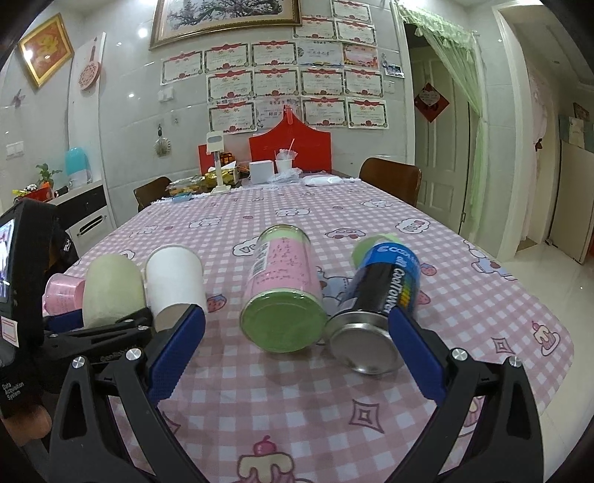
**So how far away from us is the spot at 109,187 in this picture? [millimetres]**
1142

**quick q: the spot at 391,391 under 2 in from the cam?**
no

